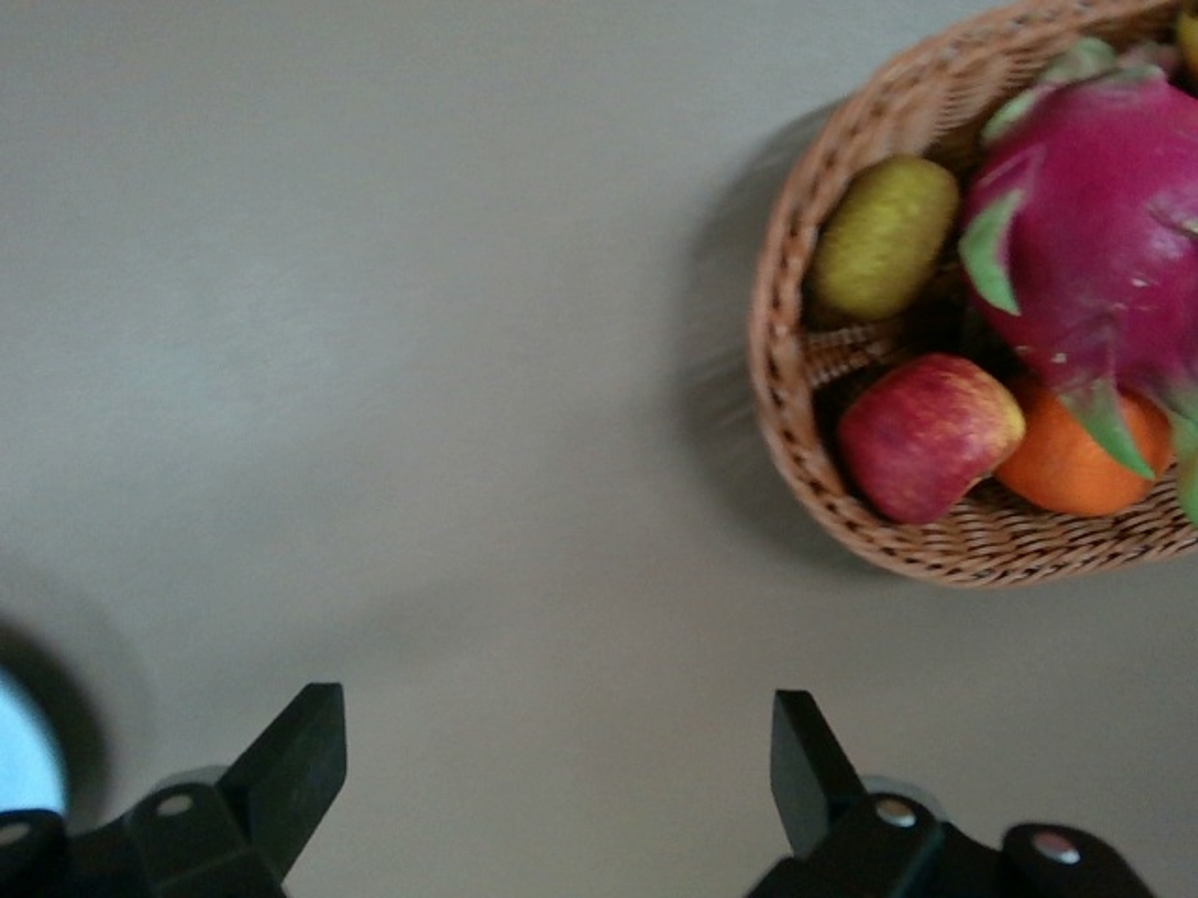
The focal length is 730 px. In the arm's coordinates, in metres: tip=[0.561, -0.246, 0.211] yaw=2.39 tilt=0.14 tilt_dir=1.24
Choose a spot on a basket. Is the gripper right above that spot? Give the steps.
Basket: pixel (787, 393)
Where the gripper would land: (561, 489)
Error right in the image ≈ 0.095 m
Error up in the image ≈ 0.056 m
Image right, in the arm's axes = (cos(yaw), sin(yaw)) = (cos(2.39), sin(2.39)) = (-0.731, 0.683)
Image up, in the arm's axes = (-sin(yaw), cos(yaw)) = (-0.683, -0.731)
Move = error right * image right + error up * image up = 0.095 * (-0.731, 0.683) + 0.056 * (-0.683, -0.731) = (-0.108, 0.024) m
New position = tip + move = (0.561, -0.246) + (-0.108, 0.024) = (0.453, -0.222) m
Distance to move = sqrt((-0.108)^2 + 0.024^2) = 0.111 m
Lined up (within 0.02 m)? 0.111 >= 0.02, so no
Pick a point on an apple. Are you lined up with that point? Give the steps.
Apple: pixel (925, 434)
Where the gripper would land: (561, 489)
Error right in the image ≈ 0.149 m
Error up in the image ≈ 0.040 m
Image right, in the arm's axes = (cos(yaw), sin(yaw)) = (cos(2.39), sin(2.39)) = (-0.731, 0.683)
Image up, in the arm's axes = (-sin(yaw), cos(yaw)) = (-0.683, -0.731)
Move = error right * image right + error up * image up = 0.149 * (-0.731, 0.683) + 0.040 * (-0.683, -0.731) = (-0.136, 0.073) m
New position = tip + move = (0.561, -0.246) + (-0.136, 0.073) = (0.425, -0.173) m
Distance to move = sqrt((-0.136)^2 + 0.073^2) = 0.154 m
Lined up (within 0.02 m)? 0.154 >= 0.02, so no
